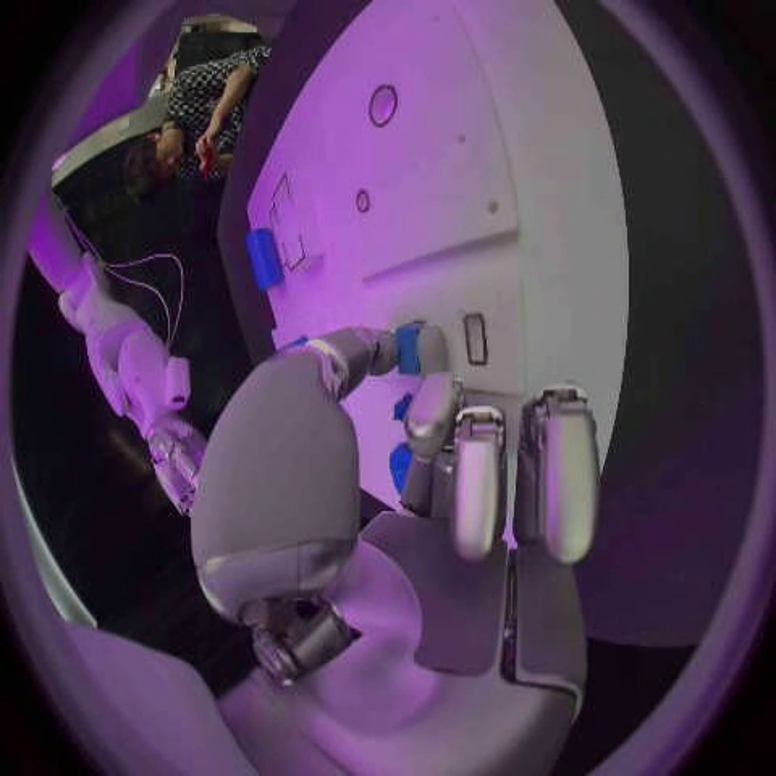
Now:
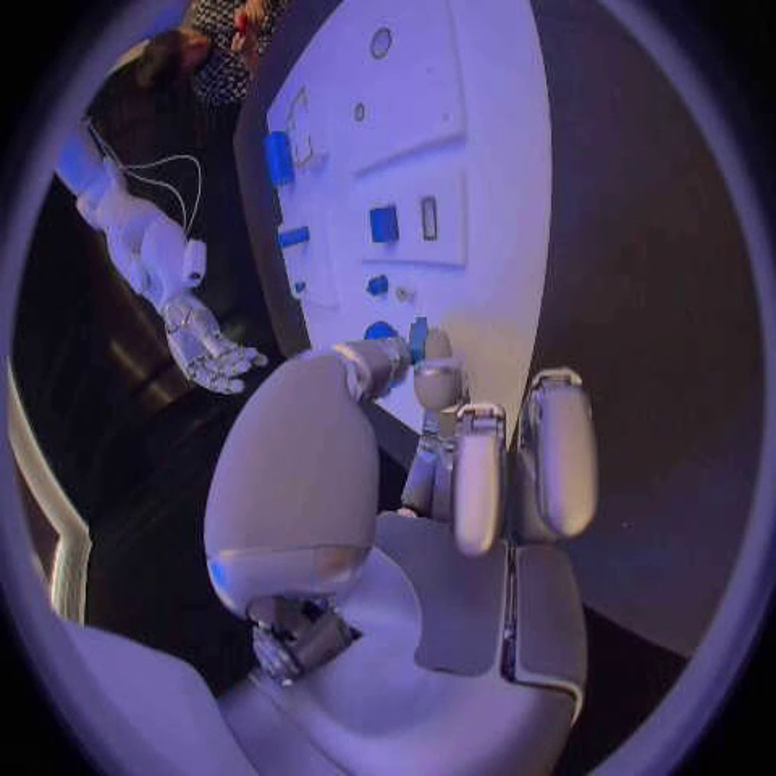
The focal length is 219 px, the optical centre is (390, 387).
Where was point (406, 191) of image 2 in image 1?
[440, 304]
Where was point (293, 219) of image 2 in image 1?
[288, 332]
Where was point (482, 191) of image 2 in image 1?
[546, 302]
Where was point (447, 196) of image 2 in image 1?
[499, 311]
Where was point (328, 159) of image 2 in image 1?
[326, 260]
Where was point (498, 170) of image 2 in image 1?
[565, 273]
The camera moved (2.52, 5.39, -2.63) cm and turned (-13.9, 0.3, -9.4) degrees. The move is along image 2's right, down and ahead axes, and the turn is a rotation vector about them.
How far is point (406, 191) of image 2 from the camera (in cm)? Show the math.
In image 1: (440, 304)
Lens distortion: too large to triangulate
Depth ≈ 13.6 cm
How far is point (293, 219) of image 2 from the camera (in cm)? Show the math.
In image 1: (288, 332)
Lens distortion: too large to triangulate
Depth ≈ 27.3 cm
